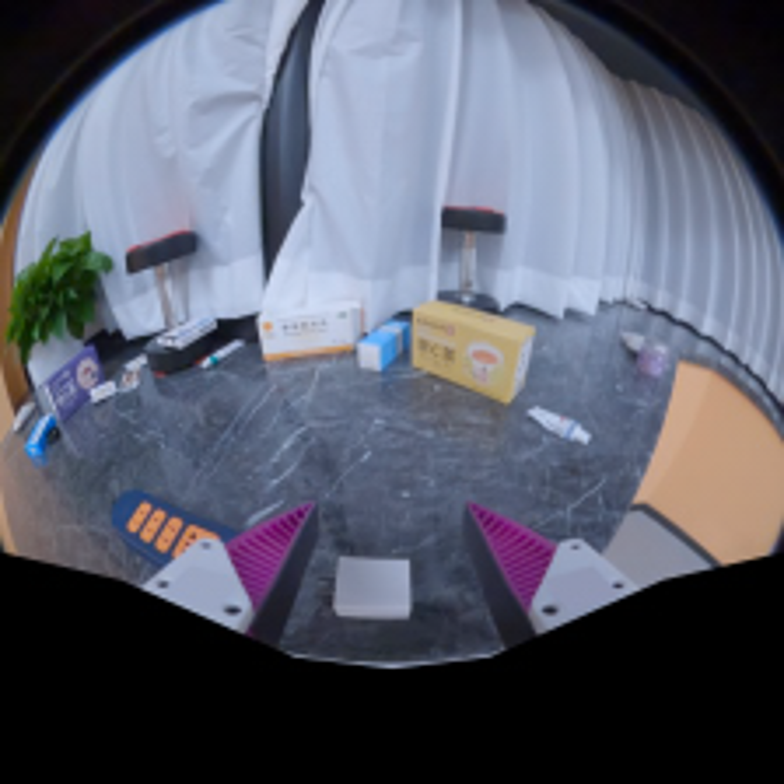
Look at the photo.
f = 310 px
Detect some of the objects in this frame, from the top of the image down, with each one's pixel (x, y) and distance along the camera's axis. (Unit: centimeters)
1. white small box: [334, 327]; 52.5 cm
2. blue white box: [376, 351]; 47.3 cm
3. yellow tea box: [488, 355]; 39.7 cm
4. white tube: [565, 428]; 35.5 cm
5. white small box: [365, 586]; 17.8 cm

